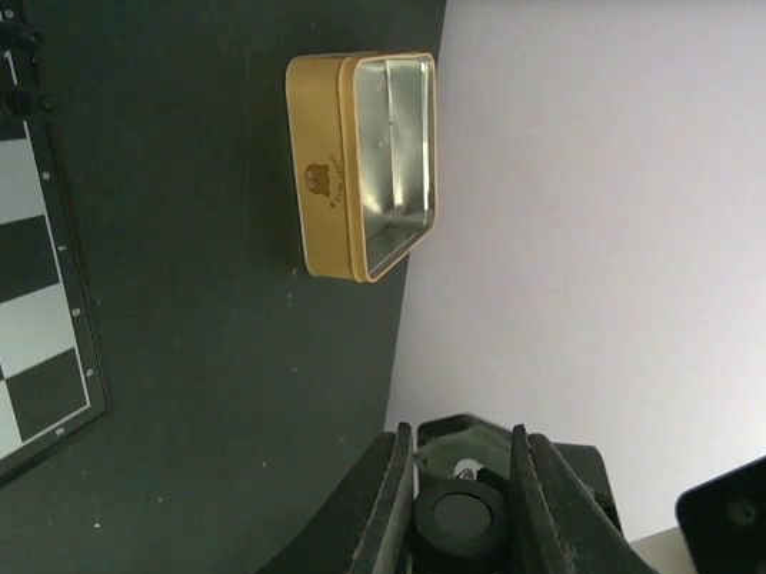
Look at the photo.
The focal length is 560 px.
### Before grasping the gold tin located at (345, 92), what lateral and vertical alignment move is needed in mm?
89 to the left / 10 up

### Camera-to-gold tin range in mm? Just the number.
408

